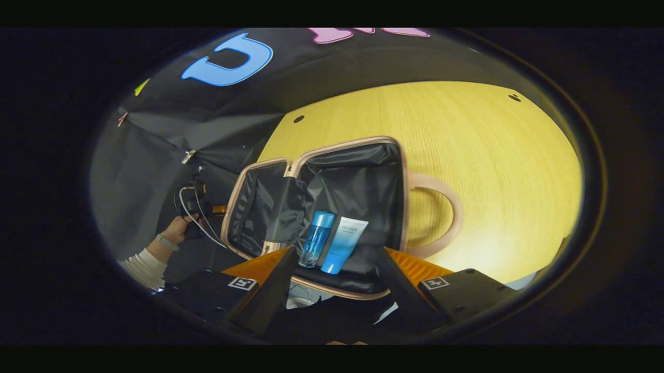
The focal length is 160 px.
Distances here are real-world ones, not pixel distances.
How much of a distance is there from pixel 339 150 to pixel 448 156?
0.233 m

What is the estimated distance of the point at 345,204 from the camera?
1.012 feet

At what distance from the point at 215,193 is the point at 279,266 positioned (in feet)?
2.794

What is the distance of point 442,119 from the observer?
0.878ft

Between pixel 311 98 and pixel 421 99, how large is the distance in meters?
0.460

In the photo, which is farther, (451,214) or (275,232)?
(275,232)

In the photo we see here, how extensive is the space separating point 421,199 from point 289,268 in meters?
0.236

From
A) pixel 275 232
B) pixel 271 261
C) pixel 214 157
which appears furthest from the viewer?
pixel 214 157

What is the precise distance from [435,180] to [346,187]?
178mm

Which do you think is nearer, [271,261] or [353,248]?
[271,261]

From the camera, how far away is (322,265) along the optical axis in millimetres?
255

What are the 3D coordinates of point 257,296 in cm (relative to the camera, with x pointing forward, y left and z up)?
(6.3, 4.3, -6.3)

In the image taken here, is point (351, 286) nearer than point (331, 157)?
Yes

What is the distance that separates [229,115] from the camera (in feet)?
1.382

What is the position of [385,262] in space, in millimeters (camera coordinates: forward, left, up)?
(120, -46, -63)

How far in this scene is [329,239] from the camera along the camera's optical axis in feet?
0.942

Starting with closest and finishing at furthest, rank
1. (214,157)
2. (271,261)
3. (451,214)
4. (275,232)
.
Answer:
(271,261), (451,214), (275,232), (214,157)

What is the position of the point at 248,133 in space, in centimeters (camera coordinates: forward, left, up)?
(55.8, 37.4, 33.1)

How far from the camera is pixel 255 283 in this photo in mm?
71

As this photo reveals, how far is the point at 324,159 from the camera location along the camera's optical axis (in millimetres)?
333

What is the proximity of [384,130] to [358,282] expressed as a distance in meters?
0.376

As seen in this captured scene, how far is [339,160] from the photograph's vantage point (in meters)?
0.321

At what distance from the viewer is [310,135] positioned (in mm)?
461
